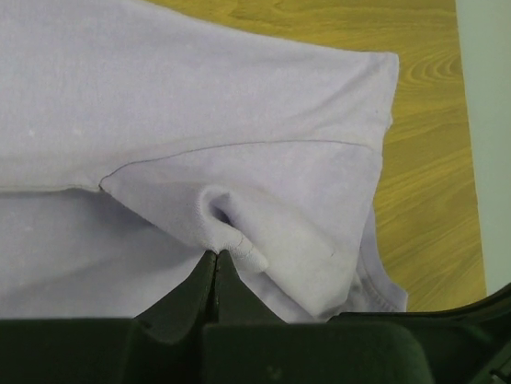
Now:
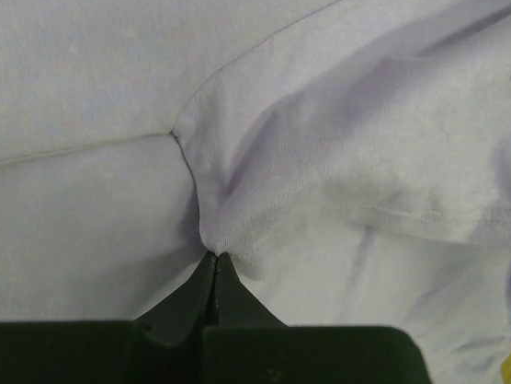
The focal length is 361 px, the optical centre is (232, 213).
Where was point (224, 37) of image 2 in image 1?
[148, 150]
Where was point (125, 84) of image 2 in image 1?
[64, 164]
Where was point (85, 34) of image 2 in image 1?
[44, 125]
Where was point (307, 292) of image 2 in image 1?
hidden
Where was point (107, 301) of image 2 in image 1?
out of view
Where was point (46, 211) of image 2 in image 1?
out of view
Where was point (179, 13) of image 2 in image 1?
[118, 127]
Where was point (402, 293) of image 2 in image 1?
out of view
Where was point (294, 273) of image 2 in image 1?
hidden
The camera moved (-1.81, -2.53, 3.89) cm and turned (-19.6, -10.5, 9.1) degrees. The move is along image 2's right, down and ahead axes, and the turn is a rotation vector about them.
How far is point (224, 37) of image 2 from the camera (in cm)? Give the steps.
In image 1: (148, 150)
Lens distortion: small
With the camera's turn undone = (148, 150) rotated by (19.6, 10.5, -9.1) degrees = (190, 24)
Disparity in x = 190 - 224 = -34 px
Pixels from centre = 190 - 232 = -42 px
Depth = (focal length * move right - pixels from centre * move ahead) / disparity = (361 * (-1.81) - (-42) * 3.89) / (-34) = (-653.41 - (-163.38)) / (-34) = -490.03 / (-34) = 14.4 cm
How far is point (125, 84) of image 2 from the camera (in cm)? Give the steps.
In image 1: (64, 164)
Lens distortion: small
With the camera's turn undone = (64, 164) rotated by (19.6, 10.5, -9.1) degrees = (112, 60)
Disparity in y = 60 - 84 = -24 px
Pixels from centre = 60 - 213 = -153 px
Depth = (focal length * move down - pixels from centre * move ahead) / disparity = (361 * (-2.53) - (-153) * 3.89) / (-24) = (-913.33 - (-595.17)) / (-24) = -318.16 / (-24) = 13.3 cm
